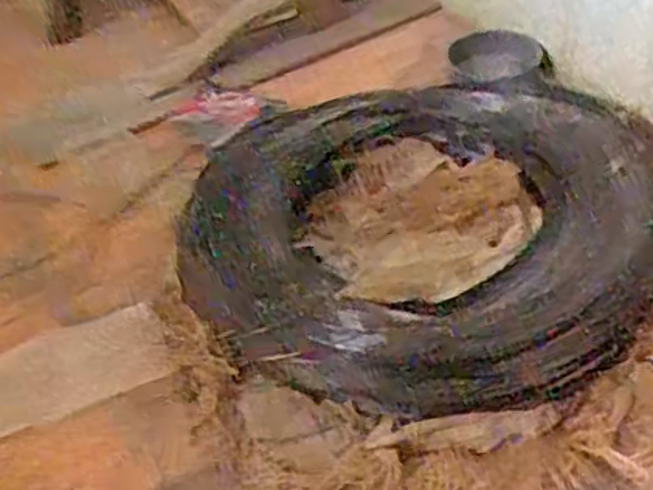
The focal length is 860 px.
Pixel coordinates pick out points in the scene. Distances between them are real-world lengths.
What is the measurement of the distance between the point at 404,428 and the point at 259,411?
9.8 cm

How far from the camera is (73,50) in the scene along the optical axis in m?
0.952

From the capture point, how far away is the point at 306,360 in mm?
563

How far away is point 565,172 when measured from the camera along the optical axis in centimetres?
69.9

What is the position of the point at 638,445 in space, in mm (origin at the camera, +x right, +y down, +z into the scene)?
(196, 126, 536)

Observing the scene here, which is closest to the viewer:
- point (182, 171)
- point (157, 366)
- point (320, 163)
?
point (157, 366)

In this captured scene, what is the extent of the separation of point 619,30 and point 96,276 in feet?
1.613

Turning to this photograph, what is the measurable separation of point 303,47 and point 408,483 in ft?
1.762

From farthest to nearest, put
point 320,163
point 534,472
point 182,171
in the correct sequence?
point 182,171 > point 320,163 > point 534,472

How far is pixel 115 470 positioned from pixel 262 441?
9.7 cm

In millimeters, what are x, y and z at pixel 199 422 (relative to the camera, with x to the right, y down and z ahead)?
(-85, 119, 583)

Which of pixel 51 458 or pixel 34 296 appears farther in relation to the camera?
pixel 34 296

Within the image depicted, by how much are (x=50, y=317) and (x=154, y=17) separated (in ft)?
1.463

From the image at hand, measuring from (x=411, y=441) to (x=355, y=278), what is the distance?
0.401ft

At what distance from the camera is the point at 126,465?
1.868ft

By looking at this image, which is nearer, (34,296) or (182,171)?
(34,296)

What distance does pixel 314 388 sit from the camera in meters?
0.566

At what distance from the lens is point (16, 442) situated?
0.585 meters

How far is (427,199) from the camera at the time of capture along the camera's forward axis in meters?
0.674

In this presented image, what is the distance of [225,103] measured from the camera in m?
0.829

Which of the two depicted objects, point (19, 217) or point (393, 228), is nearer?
point (393, 228)

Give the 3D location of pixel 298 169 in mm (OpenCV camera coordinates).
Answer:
(-22, -60, 693)

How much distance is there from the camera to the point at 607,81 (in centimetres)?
83.0
